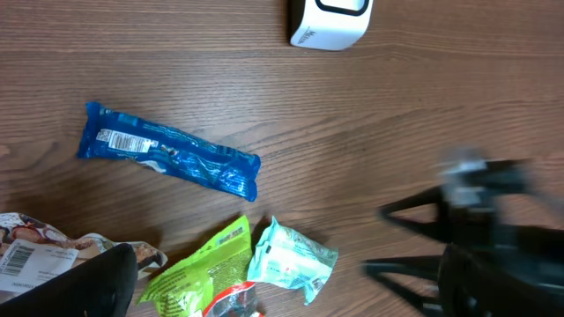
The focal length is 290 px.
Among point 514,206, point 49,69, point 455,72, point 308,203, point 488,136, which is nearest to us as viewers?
point 49,69

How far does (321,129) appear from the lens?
40.3 cm

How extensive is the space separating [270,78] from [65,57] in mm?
223

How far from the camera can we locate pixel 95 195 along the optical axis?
1.008 ft

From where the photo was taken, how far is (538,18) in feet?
1.864

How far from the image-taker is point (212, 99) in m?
0.347

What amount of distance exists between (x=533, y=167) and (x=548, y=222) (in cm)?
13.5

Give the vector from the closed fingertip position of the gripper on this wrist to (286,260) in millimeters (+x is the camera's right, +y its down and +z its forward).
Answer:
(5, 92, 259)

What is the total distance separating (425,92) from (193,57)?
0.365 meters

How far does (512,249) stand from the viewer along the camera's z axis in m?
0.222

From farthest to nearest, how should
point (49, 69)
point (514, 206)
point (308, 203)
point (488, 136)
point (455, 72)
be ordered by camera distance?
point (514, 206) → point (488, 136) → point (455, 72) → point (308, 203) → point (49, 69)

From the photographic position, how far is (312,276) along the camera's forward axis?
0.360 m

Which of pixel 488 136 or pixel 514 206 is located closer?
pixel 488 136

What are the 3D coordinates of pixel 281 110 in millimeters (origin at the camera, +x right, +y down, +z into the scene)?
(-2, -64, 380)

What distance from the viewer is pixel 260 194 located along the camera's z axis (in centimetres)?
37.5

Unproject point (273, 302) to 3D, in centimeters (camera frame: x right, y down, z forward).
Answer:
(-1.3, 19.7, 39.1)

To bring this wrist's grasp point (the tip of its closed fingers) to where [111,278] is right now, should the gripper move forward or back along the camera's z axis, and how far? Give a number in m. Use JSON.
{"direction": "back", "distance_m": 0.020}

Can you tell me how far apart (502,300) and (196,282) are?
0.996 ft

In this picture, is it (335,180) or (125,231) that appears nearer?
(125,231)

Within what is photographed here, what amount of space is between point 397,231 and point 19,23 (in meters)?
0.542

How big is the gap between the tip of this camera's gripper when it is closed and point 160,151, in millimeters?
247

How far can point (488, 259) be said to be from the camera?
0.697 feet

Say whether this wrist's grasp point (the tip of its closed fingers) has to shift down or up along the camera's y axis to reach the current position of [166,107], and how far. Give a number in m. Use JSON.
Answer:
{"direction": "up", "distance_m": 0.093}

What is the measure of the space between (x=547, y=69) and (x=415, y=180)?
0.415 m

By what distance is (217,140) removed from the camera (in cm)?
35.2

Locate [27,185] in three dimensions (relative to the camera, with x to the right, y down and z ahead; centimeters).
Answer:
(-25.8, 2.7, 28.5)
